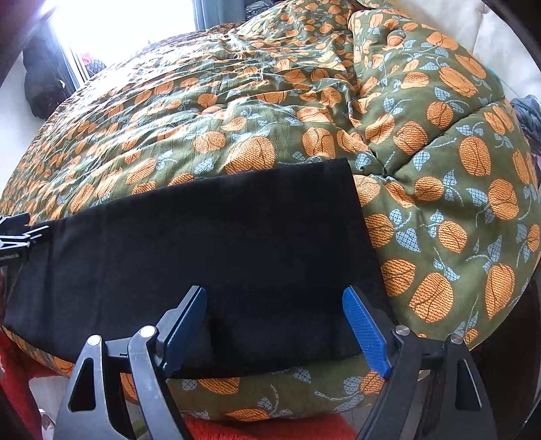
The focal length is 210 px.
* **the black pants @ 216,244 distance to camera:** 5 inches
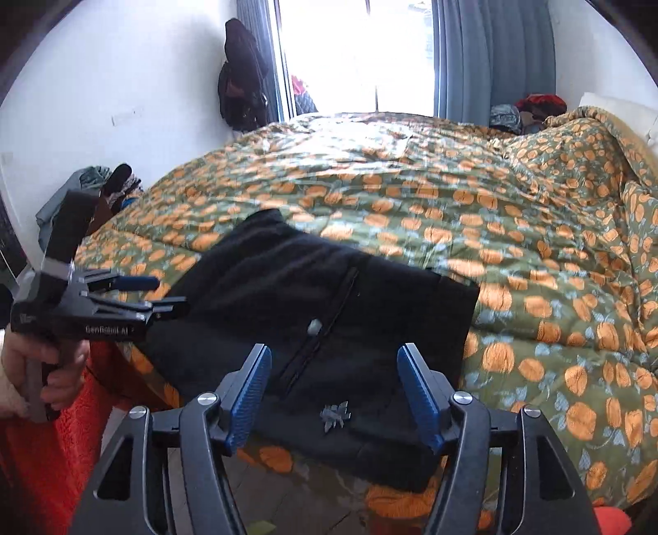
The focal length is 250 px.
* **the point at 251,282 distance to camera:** 10 inches
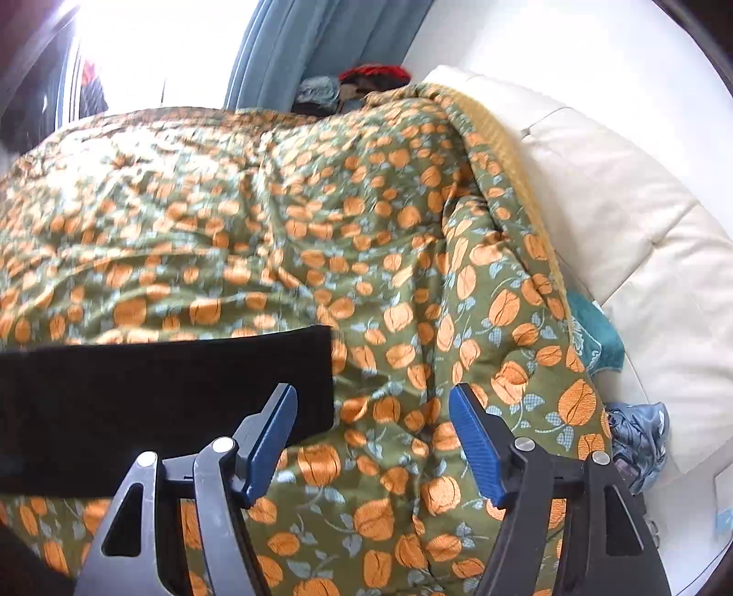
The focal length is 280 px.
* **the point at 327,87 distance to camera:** 57 inches
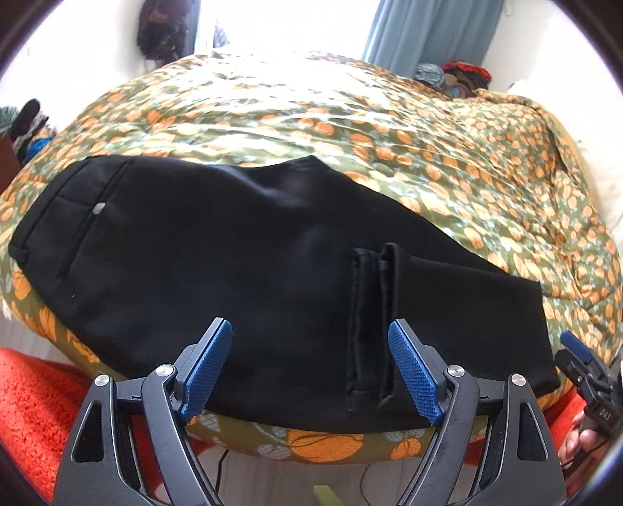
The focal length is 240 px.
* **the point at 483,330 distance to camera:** 7 inches
